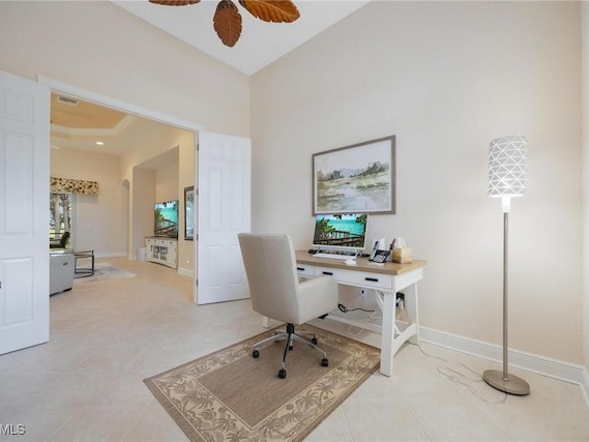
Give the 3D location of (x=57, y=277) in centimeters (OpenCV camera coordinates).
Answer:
(-362, 86, 356)

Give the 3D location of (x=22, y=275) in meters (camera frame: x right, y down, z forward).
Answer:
(-2.37, 0.48, 2.02)

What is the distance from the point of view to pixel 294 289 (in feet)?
5.88

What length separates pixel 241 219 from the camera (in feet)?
11.8

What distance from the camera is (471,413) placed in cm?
146

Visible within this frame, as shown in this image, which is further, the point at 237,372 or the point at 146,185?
the point at 146,185

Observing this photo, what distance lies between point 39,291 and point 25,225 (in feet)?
1.99

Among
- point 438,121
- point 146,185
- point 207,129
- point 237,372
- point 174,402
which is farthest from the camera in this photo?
point 146,185

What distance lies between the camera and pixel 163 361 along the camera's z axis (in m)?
1.90

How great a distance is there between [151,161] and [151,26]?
4.26 meters

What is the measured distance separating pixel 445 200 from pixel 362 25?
2120 millimetres

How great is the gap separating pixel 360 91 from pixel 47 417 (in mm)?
3601

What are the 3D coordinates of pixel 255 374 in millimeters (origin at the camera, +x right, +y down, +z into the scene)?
(-295, 1117, 1774)

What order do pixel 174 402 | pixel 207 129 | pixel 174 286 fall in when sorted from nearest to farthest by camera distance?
pixel 174 402 → pixel 207 129 → pixel 174 286

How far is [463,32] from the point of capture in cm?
217

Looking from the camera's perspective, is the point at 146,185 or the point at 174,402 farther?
the point at 146,185

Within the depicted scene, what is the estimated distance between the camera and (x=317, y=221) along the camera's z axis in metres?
2.80

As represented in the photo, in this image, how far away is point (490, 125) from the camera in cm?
206

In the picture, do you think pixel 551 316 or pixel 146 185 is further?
pixel 146 185

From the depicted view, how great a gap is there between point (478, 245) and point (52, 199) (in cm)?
980

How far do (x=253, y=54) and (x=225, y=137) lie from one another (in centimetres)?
126

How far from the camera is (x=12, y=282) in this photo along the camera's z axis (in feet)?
6.46

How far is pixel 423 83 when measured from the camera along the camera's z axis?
2.36m
